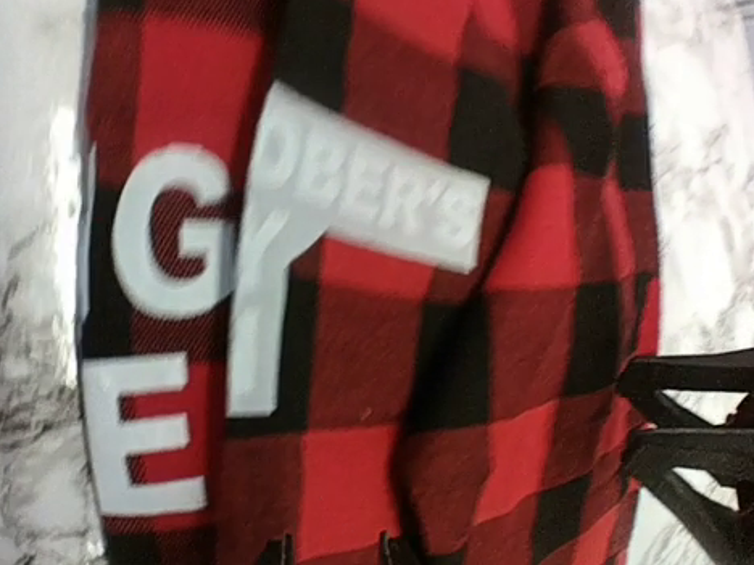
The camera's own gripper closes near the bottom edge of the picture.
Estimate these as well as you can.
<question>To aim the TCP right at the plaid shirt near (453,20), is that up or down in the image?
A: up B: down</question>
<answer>A: up</answer>
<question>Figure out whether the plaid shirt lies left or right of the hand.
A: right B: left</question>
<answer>A: right</answer>
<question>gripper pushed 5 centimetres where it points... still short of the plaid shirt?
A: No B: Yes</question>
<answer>B: Yes</answer>
